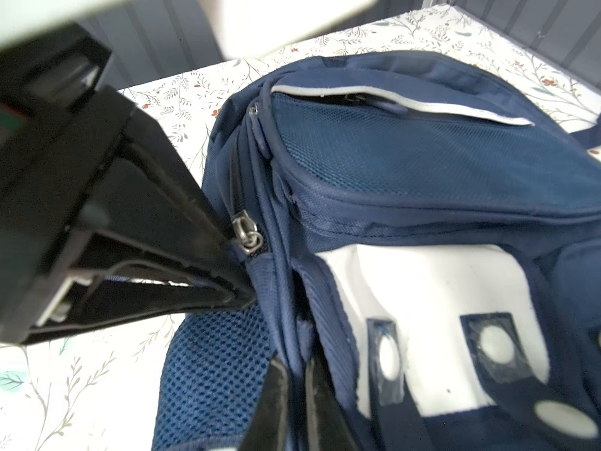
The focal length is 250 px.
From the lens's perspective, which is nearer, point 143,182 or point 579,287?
point 143,182

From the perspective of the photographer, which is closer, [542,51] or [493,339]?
[493,339]

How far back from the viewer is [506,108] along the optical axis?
0.186 meters

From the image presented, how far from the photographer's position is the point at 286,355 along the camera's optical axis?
0.272 ft

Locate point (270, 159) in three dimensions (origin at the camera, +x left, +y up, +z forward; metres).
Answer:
(0.015, 0.030, 0.122)

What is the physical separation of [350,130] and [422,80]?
0.100m

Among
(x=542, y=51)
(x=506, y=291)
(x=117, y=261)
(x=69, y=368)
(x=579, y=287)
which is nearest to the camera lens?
(x=117, y=261)

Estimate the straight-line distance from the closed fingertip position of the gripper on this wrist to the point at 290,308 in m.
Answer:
0.023

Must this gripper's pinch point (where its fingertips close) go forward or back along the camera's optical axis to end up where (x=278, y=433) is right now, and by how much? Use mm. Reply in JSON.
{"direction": "back", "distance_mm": 35}

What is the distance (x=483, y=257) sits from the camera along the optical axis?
0.121 metres

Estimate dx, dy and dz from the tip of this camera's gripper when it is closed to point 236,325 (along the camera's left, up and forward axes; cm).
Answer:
(2.6, 0.8, 1.6)

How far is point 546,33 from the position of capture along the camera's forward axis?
0.381 m

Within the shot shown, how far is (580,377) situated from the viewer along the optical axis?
10.4 cm

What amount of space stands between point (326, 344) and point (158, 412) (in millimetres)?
78

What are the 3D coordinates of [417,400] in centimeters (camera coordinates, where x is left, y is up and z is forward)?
(-4.3, -6.0, 9.4)

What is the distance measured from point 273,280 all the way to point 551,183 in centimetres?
16.4

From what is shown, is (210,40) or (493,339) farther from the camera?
(210,40)

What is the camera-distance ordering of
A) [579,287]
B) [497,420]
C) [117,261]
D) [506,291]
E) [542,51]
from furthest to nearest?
1. [542,51]
2. [579,287]
3. [506,291]
4. [497,420]
5. [117,261]

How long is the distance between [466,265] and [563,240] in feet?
0.255

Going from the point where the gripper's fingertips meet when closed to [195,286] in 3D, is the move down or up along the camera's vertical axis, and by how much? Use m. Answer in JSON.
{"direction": "up", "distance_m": 0.024}

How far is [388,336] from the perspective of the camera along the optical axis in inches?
3.68

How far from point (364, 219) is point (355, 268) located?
0.070 ft

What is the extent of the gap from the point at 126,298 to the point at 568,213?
0.704ft

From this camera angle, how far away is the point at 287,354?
8.3cm

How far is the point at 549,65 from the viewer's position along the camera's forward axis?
35.1cm

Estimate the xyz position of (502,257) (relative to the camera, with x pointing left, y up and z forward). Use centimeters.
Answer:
(-9.7, -1.4, 12.3)

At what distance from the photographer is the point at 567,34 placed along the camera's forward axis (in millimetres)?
359
